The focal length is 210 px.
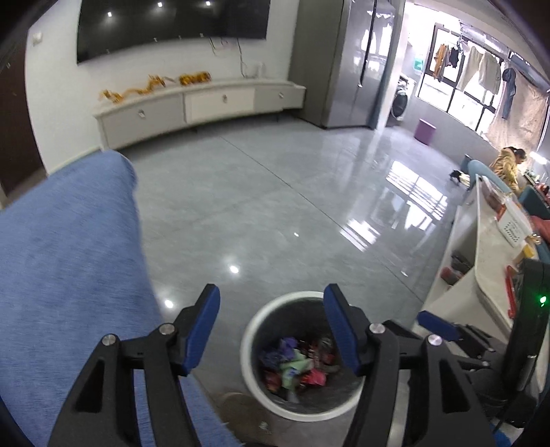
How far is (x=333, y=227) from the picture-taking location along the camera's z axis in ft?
2.93

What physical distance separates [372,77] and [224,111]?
1.63 meters

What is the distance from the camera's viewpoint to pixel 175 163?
1.14 meters

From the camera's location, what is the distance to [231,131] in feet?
5.07

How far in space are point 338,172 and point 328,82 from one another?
98.9cm

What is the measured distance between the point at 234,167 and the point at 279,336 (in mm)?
950

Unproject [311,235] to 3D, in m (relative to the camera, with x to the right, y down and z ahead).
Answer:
(0.161, 0.013, 0.847)

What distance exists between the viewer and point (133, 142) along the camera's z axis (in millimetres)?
1106

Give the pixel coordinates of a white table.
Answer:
(488,261)

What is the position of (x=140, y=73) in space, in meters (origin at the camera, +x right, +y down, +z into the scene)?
(-0.940, -1.129, 0.958)

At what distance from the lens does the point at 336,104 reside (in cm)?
163.8

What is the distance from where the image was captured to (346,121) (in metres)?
1.87

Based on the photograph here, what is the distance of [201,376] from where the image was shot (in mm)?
445

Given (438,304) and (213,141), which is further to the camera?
(213,141)

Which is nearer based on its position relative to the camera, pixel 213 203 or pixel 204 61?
pixel 213 203

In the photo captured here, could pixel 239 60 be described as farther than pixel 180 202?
Yes

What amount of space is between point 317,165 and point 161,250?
101.7 centimetres

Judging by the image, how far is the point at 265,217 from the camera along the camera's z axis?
886 mm
